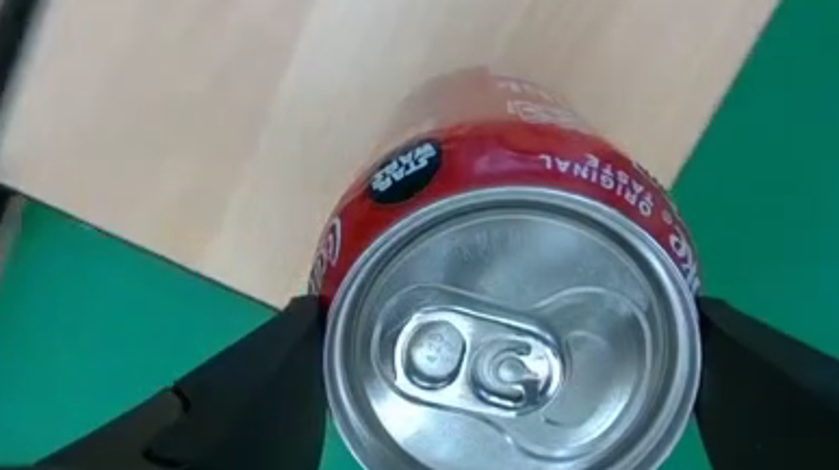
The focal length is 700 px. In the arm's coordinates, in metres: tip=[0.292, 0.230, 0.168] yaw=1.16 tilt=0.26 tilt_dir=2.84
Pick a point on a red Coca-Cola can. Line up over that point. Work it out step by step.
Red Coca-Cola can: at (517, 354)
Spot straight below the gripper: (509, 332)
Gap right in the image ~ 0.001 m
Gap up in the image ~ -0.002 m
Image right, in the arm's axes = (cos(yaw), sin(yaw)) = (cos(1.16), sin(1.16)) = (0.399, 0.917)
Image up, in the arm's axes = (-sin(yaw), cos(yaw)) = (-0.917, 0.399)
Move = gap right * image right + gap up * image up = 0.001 * (0.399, 0.917) + (-0.002) * (-0.917, 0.399) = (0.002, 0.000) m
New position = tip + move = (0.292, 0.230) + (0.002, 0.000) = (0.294, 0.230) m
Length of the move = sqrt(0.002**2 + 0.000**2) = 0.002 m
Lined up already (within 0.02 m)? 0.002 < 0.02, so yes
